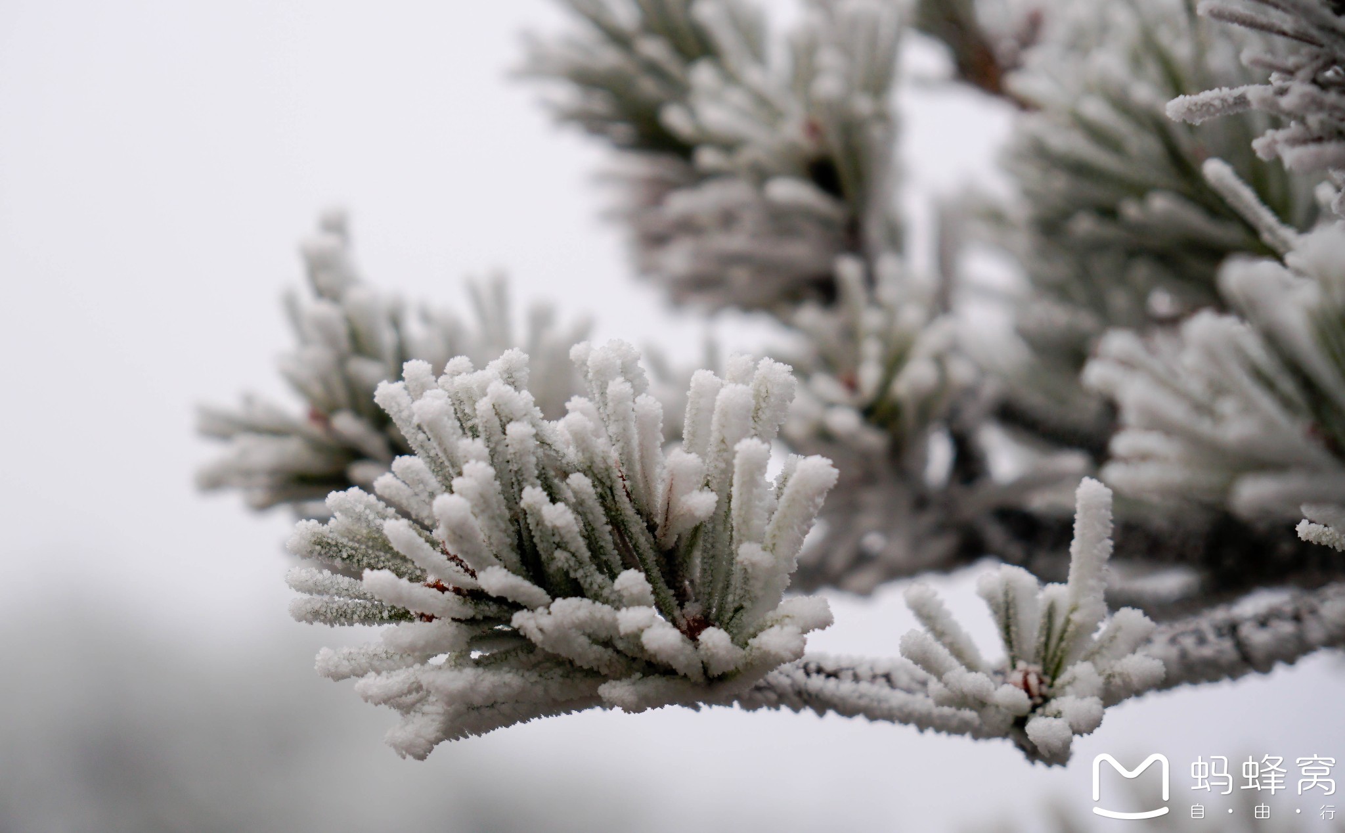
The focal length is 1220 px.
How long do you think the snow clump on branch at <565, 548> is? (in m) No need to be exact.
It's about 0.12 m long.

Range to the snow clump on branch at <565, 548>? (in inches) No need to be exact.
About 11 in from the camera.

